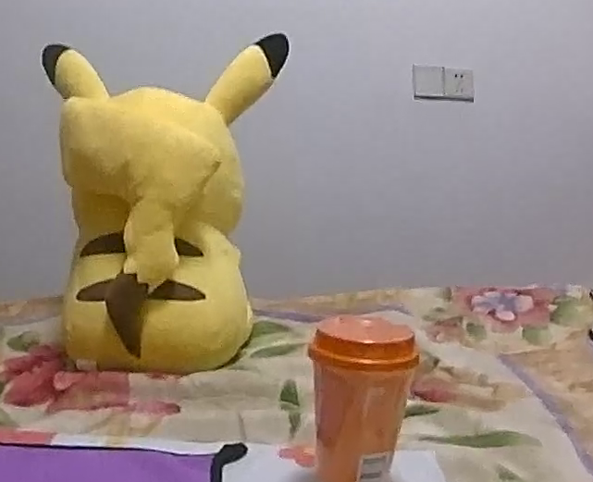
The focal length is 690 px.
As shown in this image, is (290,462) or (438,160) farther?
(438,160)

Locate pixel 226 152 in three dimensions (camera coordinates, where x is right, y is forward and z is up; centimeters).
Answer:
(-8.7, 87.2, 11.4)

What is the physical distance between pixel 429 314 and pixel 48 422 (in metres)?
0.620

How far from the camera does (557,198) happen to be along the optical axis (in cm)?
187.8

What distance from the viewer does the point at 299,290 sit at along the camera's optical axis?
1881mm

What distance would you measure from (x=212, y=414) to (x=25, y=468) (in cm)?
23.1

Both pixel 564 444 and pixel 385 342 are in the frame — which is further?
pixel 564 444

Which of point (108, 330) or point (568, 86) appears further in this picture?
point (568, 86)

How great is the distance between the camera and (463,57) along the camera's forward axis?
1813mm

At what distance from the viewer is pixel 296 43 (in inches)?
70.35

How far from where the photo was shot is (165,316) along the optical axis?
2.594 feet

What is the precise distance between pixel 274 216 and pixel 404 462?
1305mm

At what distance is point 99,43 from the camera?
1.747 metres

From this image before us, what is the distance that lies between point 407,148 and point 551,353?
3.304 feet

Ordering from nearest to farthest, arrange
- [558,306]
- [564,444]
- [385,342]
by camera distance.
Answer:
[385,342]
[564,444]
[558,306]

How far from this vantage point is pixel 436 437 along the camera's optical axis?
660mm

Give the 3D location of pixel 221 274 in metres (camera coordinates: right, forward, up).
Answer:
(-0.095, 0.871, -0.042)

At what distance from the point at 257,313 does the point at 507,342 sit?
0.383 m

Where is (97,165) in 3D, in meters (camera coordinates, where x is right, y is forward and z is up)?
(-0.228, 0.775, 0.092)

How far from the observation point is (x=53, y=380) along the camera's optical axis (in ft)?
2.485

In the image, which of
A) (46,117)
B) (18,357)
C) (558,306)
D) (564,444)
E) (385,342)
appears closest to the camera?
(385,342)

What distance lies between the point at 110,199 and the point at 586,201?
152.0 centimetres

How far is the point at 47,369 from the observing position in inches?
32.79
